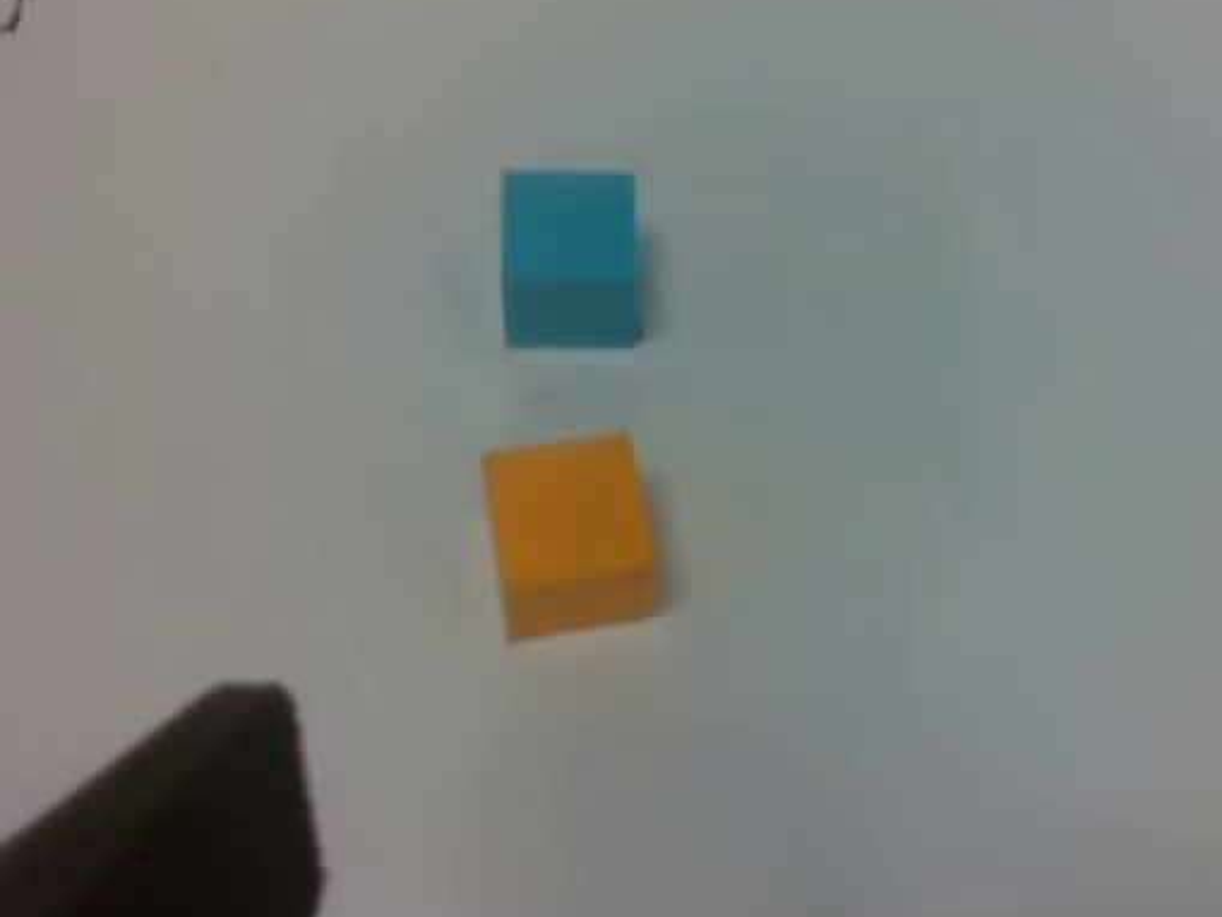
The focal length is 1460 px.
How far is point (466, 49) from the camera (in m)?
0.528
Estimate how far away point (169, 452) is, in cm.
42.3
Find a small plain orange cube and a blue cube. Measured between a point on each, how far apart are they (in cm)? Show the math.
Small plain orange cube: pixel (567, 500), depth ≈ 38.4 cm
Blue cube: pixel (567, 222), depth ≈ 43.9 cm
Difference in the image plane ≈ 7.9 cm
Depth difference = 43.9 - 38.4 = 5.5 cm
Total distance = √(difference in the image plane² + depth difference²) = √(7.9² + 5.5²) = 9.6 cm
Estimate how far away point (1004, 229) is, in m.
0.514
